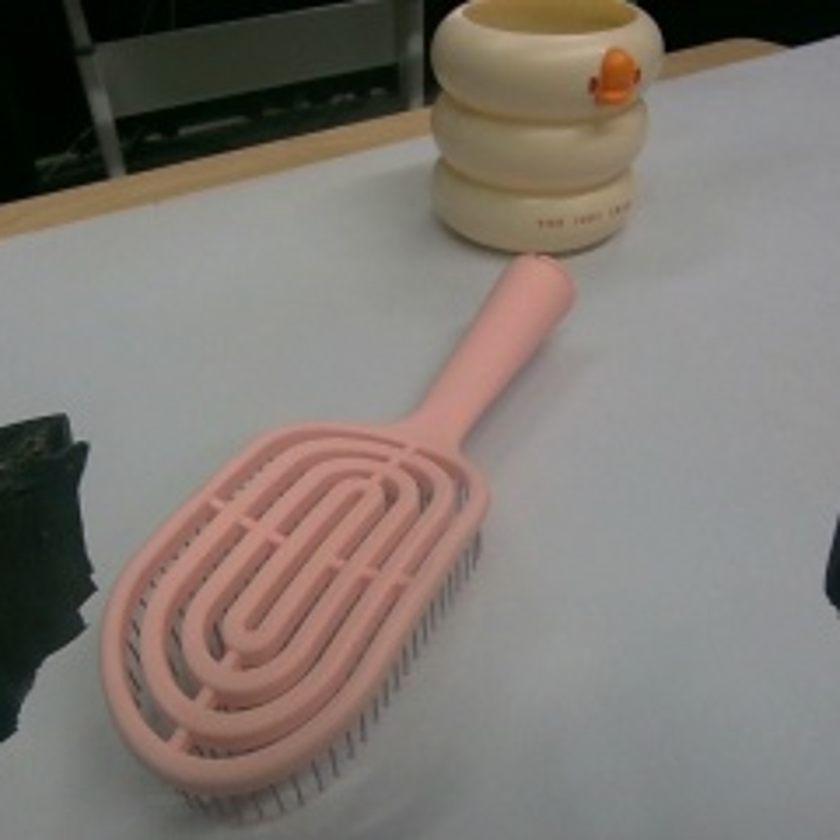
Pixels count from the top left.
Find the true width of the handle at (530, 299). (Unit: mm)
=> I'd estimate 21 millimetres.
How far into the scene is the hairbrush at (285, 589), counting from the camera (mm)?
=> It's 188 millimetres away.
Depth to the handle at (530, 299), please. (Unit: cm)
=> It's 28.3 centimetres away.
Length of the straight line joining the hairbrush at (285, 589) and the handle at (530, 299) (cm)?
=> Estimated: 15.1 centimetres.
